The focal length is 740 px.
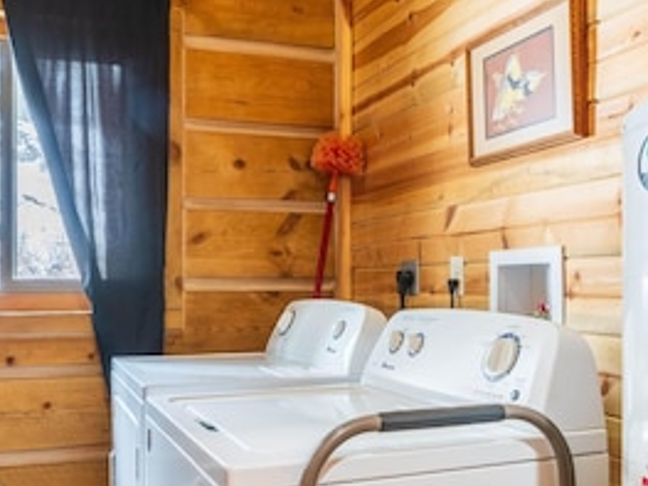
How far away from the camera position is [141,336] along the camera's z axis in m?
2.61

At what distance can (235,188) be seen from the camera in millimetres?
2817

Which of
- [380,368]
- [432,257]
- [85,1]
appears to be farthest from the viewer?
[85,1]

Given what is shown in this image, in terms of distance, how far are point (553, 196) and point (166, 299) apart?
150 cm

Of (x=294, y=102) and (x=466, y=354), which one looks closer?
(x=466, y=354)

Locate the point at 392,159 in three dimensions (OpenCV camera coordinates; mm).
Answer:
(235, -280, 2586)

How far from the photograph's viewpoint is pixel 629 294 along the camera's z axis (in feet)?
3.33

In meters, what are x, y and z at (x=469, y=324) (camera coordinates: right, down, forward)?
(0.30, 0.17, 1.54)

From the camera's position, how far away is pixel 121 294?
2604 mm

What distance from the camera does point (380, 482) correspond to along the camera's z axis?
1060 millimetres

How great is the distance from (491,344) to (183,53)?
1833 mm

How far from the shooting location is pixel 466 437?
116 cm

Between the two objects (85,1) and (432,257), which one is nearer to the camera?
(432,257)

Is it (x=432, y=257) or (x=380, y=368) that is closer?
(x=380, y=368)

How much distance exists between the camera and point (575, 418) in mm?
1283

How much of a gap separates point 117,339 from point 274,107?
105 centimetres

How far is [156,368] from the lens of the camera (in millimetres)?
2083

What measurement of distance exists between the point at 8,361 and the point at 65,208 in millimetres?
563

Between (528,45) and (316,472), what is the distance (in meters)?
1.26

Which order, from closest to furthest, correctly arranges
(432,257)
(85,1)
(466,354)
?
1. (466,354)
2. (432,257)
3. (85,1)

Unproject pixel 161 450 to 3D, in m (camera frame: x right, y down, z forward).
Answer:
(-0.31, 0.40, 1.40)

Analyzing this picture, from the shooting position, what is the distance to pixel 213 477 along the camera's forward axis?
1.03m

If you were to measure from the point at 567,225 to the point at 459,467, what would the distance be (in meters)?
0.77
